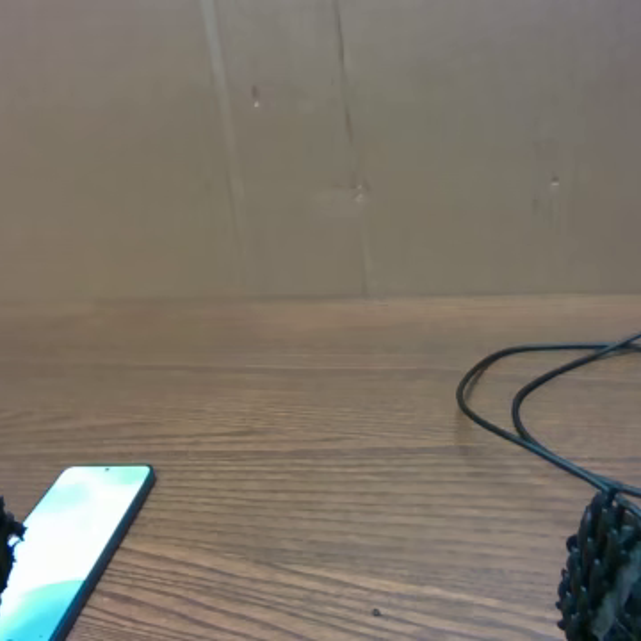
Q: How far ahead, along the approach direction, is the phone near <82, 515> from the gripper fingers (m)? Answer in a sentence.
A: Projected onto the approach axis, the distance from the fingertips to the phone near <82, 515> comes to 0.220m.
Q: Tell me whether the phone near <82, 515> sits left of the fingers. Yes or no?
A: Yes.
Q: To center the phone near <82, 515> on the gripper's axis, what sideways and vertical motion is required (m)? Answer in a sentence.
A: To center the phone near <82, 515> on the tool axis, the gripper moves 0.144m to the left and 0.207m down.
